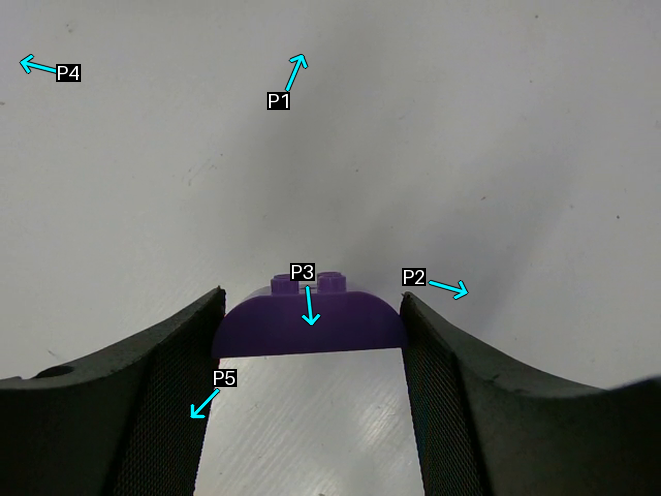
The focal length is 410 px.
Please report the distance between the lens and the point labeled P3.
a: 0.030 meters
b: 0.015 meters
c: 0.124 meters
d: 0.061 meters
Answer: c
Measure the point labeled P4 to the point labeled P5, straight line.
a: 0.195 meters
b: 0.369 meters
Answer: b
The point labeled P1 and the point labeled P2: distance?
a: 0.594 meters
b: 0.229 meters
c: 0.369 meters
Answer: b
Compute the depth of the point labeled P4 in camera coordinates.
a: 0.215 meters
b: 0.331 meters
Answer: b
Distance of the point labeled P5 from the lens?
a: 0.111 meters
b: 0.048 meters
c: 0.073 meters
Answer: a
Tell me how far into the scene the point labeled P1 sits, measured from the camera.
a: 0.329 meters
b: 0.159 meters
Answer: a
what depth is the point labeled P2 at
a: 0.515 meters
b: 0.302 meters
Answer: b
